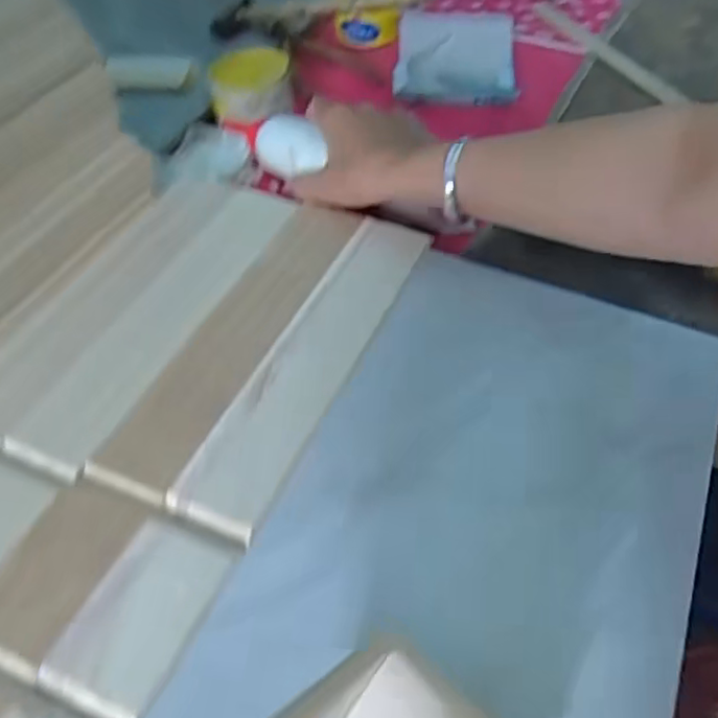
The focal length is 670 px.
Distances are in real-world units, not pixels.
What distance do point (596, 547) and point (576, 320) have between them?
0.545 feet

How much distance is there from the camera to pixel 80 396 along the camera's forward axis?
51.7 centimetres

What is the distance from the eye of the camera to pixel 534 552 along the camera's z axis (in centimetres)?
39.1

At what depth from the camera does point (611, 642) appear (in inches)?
14.32

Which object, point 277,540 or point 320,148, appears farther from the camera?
point 320,148

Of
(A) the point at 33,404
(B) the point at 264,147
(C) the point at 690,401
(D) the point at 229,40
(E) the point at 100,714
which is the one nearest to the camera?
(E) the point at 100,714

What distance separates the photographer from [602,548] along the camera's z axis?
0.39 meters

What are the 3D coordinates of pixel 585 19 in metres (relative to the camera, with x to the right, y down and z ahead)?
(0.280, -0.420, 0.777)

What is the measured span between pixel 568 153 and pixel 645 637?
0.28m

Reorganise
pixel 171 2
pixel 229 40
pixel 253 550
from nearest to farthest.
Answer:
pixel 253 550 → pixel 229 40 → pixel 171 2

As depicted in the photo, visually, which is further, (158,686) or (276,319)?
(276,319)

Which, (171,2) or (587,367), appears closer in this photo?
(587,367)

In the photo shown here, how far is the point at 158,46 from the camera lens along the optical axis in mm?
835

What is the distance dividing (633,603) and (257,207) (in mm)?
418

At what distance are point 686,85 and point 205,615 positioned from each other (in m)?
0.69

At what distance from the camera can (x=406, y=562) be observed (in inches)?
15.42

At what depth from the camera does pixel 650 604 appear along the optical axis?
36.8 cm

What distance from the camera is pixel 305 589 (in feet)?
1.24

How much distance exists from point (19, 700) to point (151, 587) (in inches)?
2.83

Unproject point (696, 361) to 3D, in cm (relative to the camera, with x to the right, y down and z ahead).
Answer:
(23.5, 0.2, 44.2)

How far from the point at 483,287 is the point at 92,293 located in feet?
0.98

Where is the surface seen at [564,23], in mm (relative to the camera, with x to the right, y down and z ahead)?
(251, -409, 768)

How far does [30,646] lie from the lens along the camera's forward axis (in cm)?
36.1
